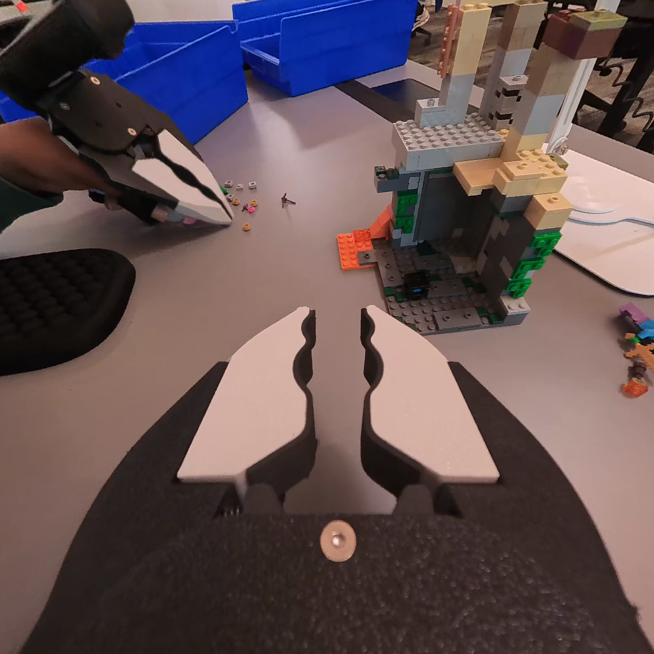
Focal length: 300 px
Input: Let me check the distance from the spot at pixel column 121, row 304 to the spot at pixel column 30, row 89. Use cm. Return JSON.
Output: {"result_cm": 16.1}
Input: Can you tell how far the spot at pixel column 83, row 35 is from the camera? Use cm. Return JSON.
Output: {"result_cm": 19.2}
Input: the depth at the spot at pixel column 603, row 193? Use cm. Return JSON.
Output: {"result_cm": 28.7}
